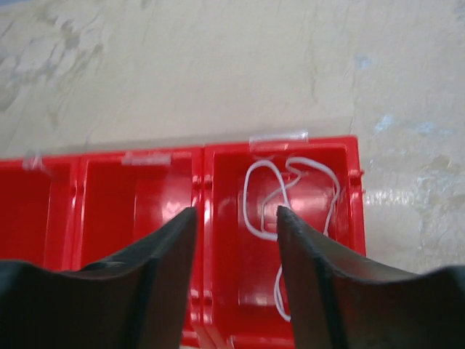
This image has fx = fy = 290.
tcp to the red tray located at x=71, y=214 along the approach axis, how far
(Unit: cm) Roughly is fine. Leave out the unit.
6
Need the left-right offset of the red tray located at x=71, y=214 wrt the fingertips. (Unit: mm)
left: 148
